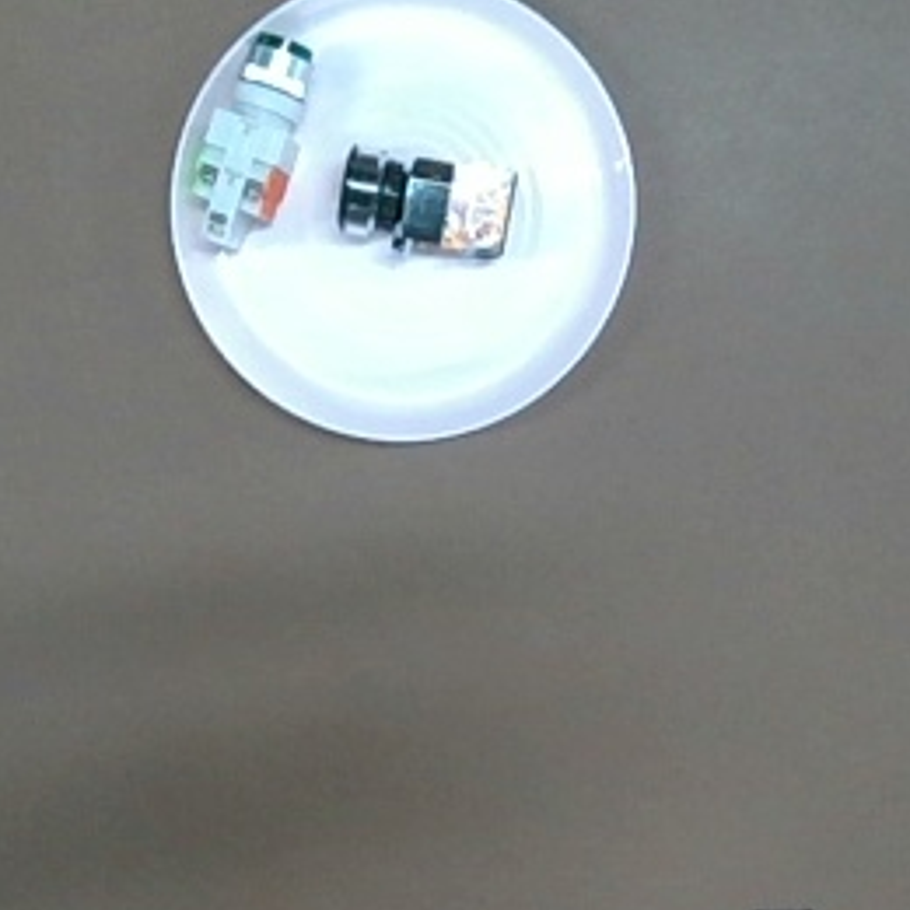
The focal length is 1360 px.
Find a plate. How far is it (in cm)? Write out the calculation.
Position in the image: (376, 341)
Edge pixels: (173, 206), (631, 206)
Size in the image = 631 − 173 = 458 px
Physical size ≈ 18.2 cm
Distance = focal length × physical size / size in the image = 1360 × 18.2 / 458 = 54.0 cm
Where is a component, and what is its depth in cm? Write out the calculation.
Position in the image: (243, 166)
Edge pixels: (216, 241), (289, 41)
Size in the image = √((289 − 216)² + (241 − 41)²) = 213 px
Physical size ≈ 8.2 cm
Distance = focal length × physical size / size in the image = 1360 × 8.2 / 213 = 52.4 cm
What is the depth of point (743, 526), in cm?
56.0
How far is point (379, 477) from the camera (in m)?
0.563
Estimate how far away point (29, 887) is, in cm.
58.3
